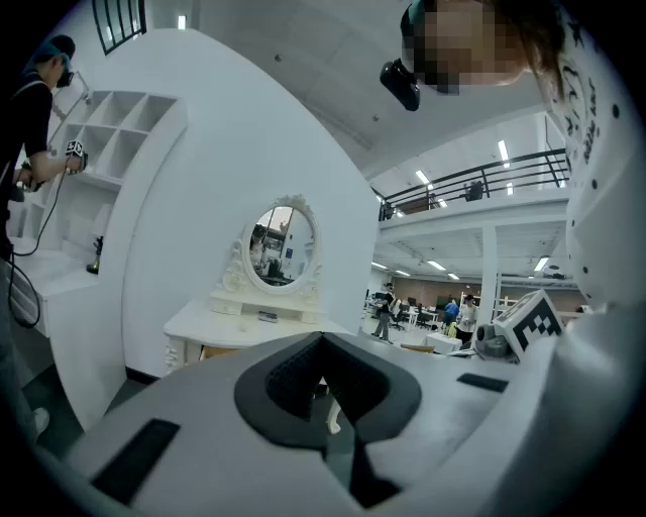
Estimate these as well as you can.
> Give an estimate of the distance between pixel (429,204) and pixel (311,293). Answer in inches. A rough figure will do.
128 inches
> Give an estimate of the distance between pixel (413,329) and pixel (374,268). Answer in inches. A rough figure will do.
120 inches
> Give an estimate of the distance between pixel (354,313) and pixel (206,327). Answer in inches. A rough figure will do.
47 inches
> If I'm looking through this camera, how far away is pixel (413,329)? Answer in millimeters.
5136 millimeters
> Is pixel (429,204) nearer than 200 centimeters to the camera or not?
No
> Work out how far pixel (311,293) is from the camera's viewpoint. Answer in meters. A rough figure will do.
1.10 meters
